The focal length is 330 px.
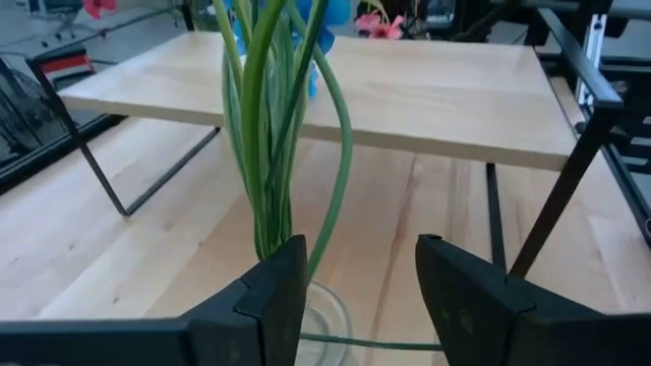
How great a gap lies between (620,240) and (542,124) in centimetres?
20.5

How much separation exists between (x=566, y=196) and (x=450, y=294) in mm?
160

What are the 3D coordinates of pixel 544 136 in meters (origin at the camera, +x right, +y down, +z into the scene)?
(0.134, -0.031, 0.202)

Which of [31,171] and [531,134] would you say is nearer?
[531,134]

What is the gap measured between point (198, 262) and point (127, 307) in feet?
0.224

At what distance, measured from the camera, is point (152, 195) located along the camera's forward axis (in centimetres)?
40.4

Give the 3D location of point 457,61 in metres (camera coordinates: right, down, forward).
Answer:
(0.119, -0.116, 0.303)

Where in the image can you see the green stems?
(270, 122)

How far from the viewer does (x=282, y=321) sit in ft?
0.239

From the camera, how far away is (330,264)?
1.032ft

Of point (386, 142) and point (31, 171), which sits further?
point (31, 171)

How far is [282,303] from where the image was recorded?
7.4 centimetres

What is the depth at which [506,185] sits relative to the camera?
0.389m

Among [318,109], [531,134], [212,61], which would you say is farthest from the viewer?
[212,61]

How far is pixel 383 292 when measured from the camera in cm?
29.0

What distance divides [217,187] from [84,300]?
176 mm

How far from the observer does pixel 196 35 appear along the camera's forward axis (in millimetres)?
415

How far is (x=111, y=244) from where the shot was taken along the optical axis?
1.129 feet
